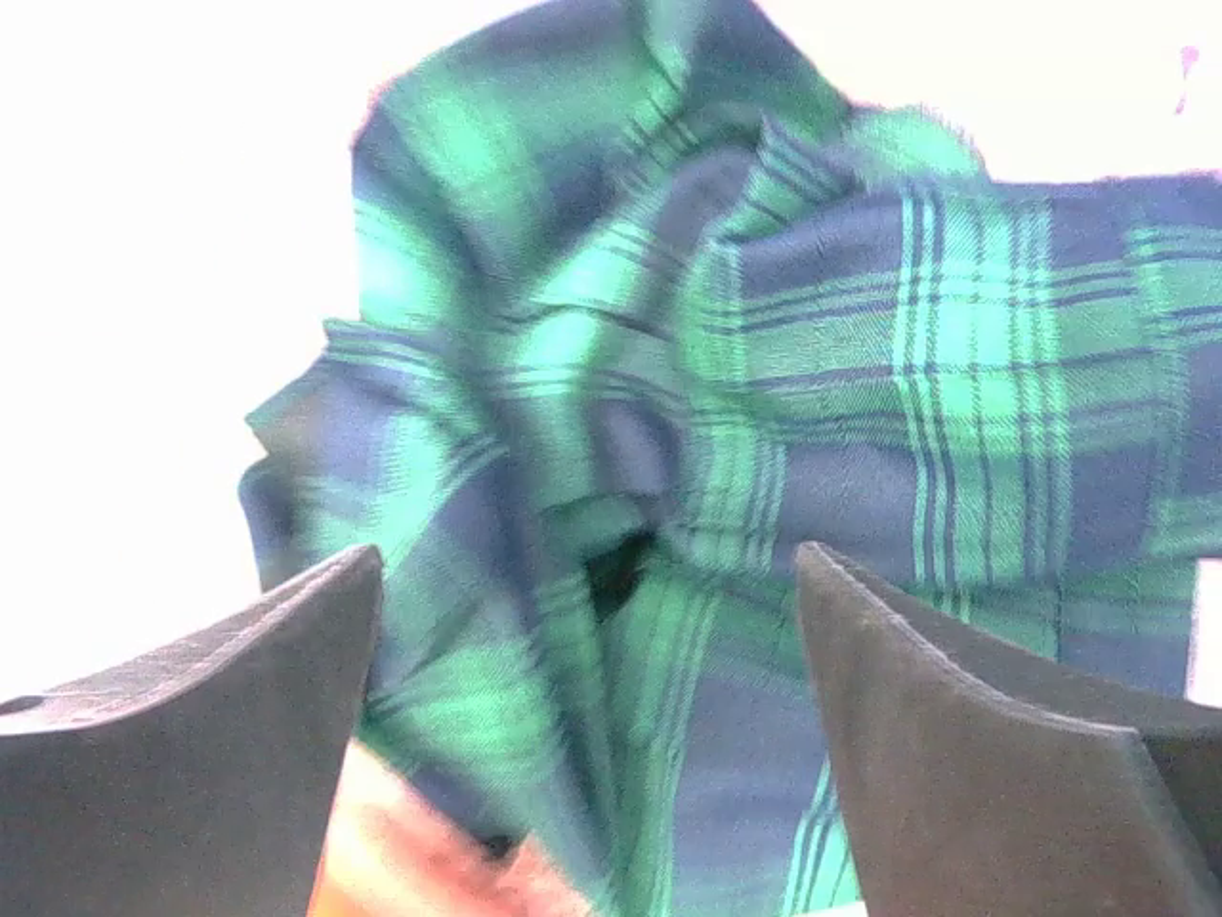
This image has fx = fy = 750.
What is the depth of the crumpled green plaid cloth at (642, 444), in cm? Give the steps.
Actual size ≈ 28.9 cm
Edges: (326, 325), (1183, 649)
Apparent size = sqrt((1183 - 326)^2 + (649 - 325)^2) = 916 px
Depth = focal length * actual size / apparent size = 750 * 28.9 / 916 = 23.7 cm
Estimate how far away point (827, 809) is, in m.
0.233
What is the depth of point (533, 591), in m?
0.213
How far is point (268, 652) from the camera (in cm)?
10.1
